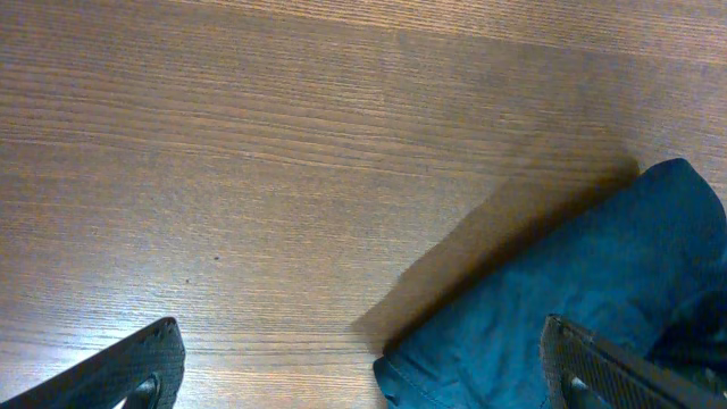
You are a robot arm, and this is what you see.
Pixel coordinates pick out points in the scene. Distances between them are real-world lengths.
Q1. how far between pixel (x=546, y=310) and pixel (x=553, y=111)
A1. 0.152 m

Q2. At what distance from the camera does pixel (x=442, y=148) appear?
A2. 0.285 m

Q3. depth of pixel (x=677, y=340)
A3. 0.278 m

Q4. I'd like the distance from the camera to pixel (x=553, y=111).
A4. 0.285 m

